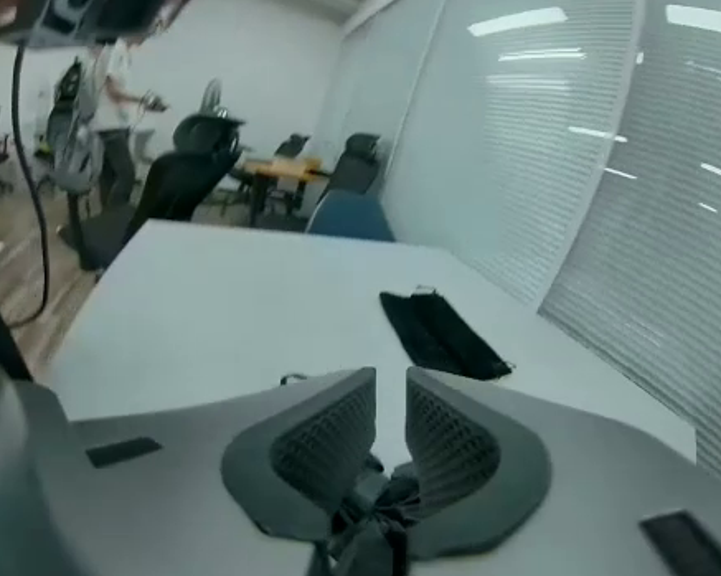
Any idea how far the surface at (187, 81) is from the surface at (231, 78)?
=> 2.1 feet
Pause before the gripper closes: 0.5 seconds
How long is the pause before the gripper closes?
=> 0.5 seconds
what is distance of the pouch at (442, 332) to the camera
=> 1.5 feet
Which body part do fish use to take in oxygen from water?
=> Most fish use their gills to take in oxygen from water.
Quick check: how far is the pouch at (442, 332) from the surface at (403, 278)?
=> 0.8 feet
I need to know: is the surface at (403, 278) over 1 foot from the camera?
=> yes
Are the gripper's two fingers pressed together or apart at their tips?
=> The tips of the two fingers are apart, with a gap between them.
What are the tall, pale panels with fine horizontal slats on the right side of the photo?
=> Window blinds
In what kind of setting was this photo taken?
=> The photo was taken indoors, in what appears to be an office or workroom.
